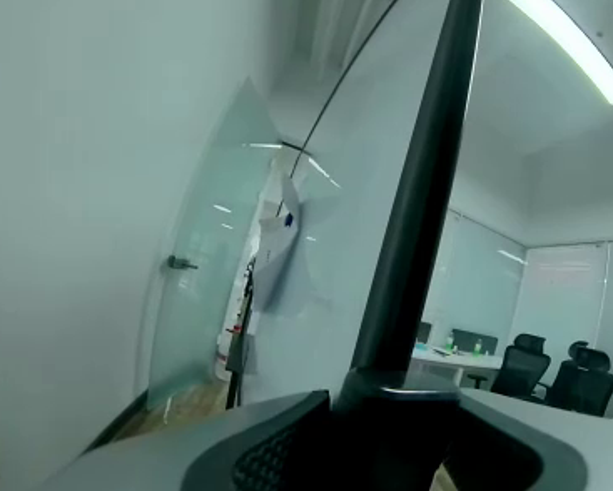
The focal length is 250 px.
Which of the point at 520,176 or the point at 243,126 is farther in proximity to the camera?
the point at 520,176

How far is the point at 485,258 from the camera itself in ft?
7.546

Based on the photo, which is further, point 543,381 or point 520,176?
point 520,176

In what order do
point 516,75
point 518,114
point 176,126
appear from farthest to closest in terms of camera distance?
point 518,114 → point 516,75 → point 176,126

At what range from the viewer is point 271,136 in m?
2.198

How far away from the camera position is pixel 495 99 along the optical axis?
1910 mm

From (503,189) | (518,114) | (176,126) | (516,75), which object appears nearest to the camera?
(176,126)

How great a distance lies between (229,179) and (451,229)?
6.972ft

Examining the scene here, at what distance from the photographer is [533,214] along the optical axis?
2322mm

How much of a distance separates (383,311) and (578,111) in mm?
3127

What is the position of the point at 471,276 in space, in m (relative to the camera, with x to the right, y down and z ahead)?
(1.736, 0.310, 2.274)

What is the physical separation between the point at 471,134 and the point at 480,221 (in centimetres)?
107.4

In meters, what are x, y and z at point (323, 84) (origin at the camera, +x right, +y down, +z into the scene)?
(0.095, -1.625, 2.378)

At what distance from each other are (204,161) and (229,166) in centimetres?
26.8

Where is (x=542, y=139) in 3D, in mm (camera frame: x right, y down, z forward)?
(2535, -1318, 1962)

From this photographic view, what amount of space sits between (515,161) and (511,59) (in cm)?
145.8

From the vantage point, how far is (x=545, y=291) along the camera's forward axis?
6.257 feet

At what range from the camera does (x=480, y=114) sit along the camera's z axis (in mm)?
2178

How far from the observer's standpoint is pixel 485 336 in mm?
2145

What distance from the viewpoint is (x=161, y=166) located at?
1.233 m

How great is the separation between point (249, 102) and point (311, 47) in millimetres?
1095

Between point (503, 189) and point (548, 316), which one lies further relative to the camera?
point (503, 189)

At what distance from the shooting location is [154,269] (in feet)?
4.639
